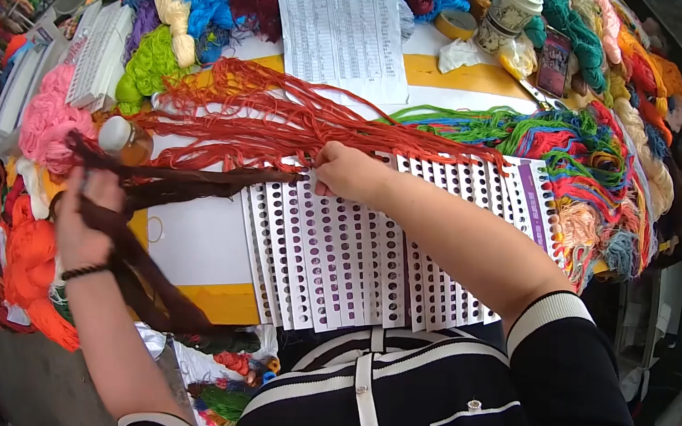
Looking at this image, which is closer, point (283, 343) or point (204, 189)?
point (204, 189)

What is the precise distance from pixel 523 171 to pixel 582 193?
0.484 ft

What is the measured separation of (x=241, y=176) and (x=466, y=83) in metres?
0.437

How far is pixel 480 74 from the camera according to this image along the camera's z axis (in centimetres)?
46.1

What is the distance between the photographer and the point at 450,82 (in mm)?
465

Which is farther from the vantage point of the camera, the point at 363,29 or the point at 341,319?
the point at 363,29

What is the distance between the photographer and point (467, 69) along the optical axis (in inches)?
18.22

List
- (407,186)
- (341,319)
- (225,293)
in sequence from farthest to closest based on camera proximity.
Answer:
(225,293)
(341,319)
(407,186)

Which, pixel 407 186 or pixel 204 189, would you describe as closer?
pixel 407 186

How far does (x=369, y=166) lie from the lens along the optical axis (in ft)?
0.993

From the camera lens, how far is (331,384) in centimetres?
25.0

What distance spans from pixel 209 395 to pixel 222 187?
1000 millimetres

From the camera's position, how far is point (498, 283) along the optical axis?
0.242m

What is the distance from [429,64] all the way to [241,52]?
358 mm

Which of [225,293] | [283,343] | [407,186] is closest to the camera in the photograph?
[407,186]

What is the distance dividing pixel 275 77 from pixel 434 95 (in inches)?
11.01

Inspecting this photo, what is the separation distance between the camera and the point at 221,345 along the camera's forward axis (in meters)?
0.875

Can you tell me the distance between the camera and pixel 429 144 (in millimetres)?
405

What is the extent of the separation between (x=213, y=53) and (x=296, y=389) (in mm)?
571

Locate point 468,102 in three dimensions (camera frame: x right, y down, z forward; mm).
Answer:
(231, -207, 452)

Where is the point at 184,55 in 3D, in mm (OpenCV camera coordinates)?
(-297, -312, 422)

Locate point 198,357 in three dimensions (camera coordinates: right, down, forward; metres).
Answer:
(-0.597, 0.587, 0.955)

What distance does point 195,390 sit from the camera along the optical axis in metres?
0.929
